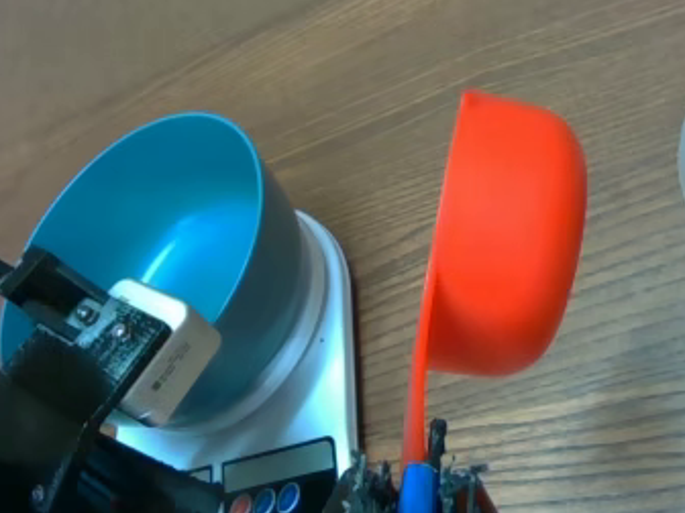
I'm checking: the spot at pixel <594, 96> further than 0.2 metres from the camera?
Yes
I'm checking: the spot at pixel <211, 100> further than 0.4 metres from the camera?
Yes
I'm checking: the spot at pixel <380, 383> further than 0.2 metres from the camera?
Yes
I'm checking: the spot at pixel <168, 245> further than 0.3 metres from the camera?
Yes
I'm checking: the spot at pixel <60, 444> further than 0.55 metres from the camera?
No
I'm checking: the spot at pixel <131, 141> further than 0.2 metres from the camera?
Yes
